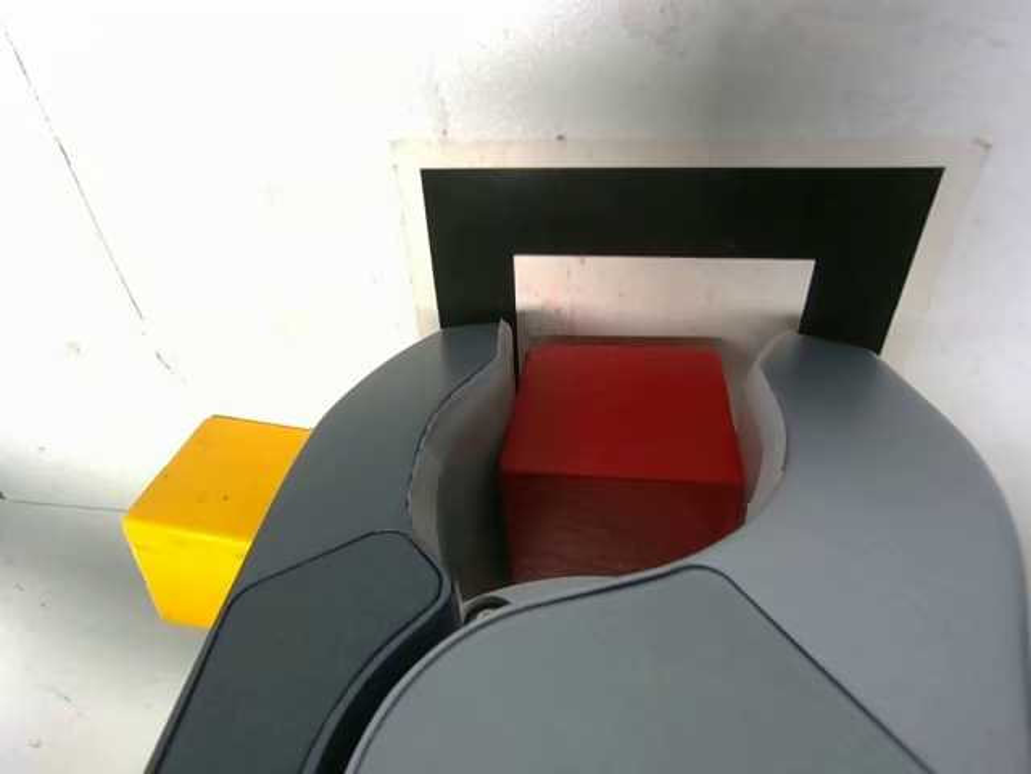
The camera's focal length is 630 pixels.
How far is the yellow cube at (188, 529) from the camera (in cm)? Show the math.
Actual size ≈ 5.1 cm
Opposite edges: (153, 600), (245, 419)
Size in the image = sqrt((245 - 153)^2 + (600 - 419)^2) = 203 px
Distance = focal length * actual size / size in the image = 630 * 5.1 / 203 = 15.8 cm
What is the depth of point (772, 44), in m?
0.105
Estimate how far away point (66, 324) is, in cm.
16.3
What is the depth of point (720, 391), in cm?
12.0
